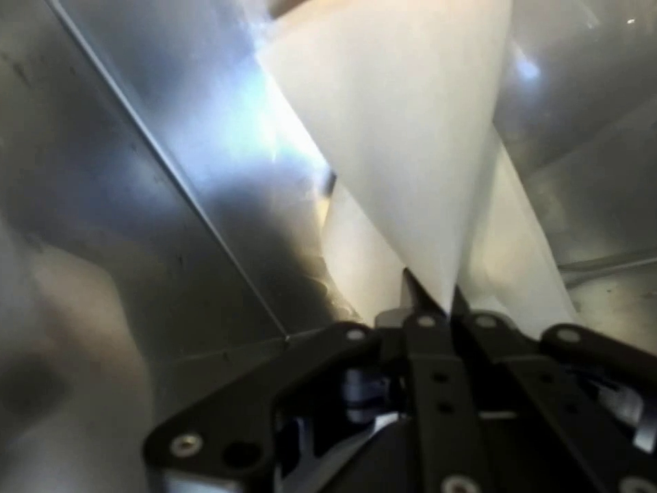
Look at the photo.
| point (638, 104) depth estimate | 0.168 m |
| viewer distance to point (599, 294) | 0.230 m |
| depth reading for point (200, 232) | 0.206 m |
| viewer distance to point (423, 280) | 0.149 m |
